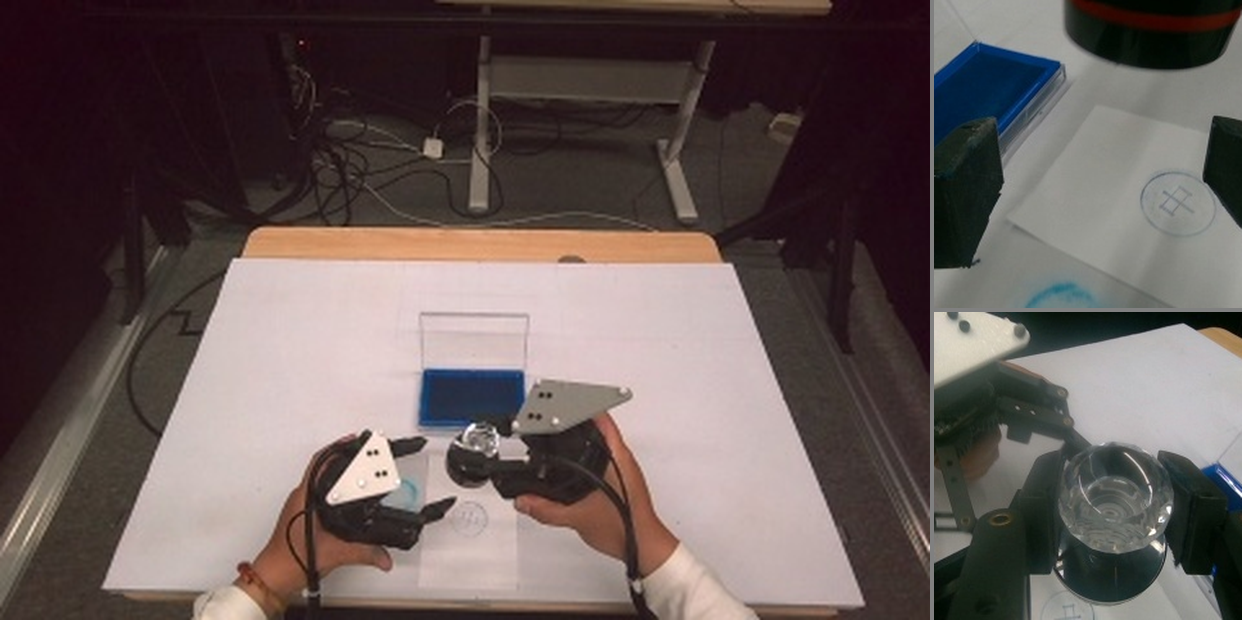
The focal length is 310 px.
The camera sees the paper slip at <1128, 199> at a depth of 169 mm.
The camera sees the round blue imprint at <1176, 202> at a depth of 166 mm.
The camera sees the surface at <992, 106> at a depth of 207 mm.
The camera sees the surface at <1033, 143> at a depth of 201 mm.
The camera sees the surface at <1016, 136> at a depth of 204 mm.
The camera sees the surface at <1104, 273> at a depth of 146 mm.
